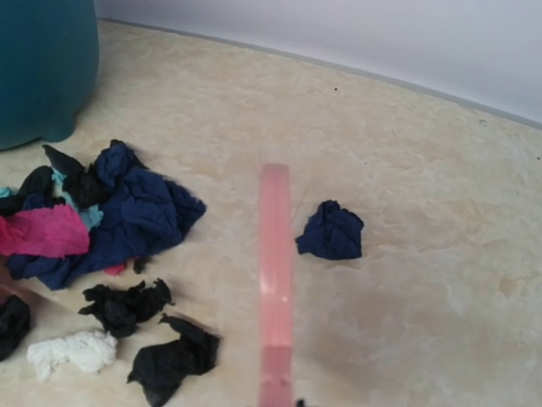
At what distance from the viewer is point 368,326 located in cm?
29.5

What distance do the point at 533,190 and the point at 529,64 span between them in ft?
0.527

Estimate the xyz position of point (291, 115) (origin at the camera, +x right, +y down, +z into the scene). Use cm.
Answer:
(2.6, -9.0, 43.8)

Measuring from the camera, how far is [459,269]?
1.081ft

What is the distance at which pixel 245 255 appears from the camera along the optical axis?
0.328 m

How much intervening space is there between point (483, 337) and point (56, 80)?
40.4cm

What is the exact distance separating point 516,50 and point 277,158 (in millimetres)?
308

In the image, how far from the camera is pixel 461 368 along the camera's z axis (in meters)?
0.277

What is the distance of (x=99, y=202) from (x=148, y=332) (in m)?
0.111

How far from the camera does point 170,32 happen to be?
558 mm

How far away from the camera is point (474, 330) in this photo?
0.971 ft

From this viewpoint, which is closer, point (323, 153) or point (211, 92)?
point (323, 153)

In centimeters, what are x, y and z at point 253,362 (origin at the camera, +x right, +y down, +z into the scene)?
(-0.9, 10.4, 27.5)

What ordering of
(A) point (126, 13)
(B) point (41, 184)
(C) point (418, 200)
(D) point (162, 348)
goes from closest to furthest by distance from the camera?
(D) point (162, 348), (B) point (41, 184), (C) point (418, 200), (A) point (126, 13)

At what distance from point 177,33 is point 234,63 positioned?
111mm

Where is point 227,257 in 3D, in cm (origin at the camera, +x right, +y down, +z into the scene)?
(-3.0, 4.1, 32.6)

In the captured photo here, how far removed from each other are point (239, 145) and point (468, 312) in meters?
0.247

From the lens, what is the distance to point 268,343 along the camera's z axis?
0.390 feet

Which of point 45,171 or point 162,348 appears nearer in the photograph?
point 162,348

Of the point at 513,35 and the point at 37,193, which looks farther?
the point at 513,35

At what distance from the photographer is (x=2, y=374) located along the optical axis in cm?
25.3

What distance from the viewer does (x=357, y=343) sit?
0.941 feet

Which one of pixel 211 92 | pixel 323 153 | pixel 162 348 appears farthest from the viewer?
pixel 211 92
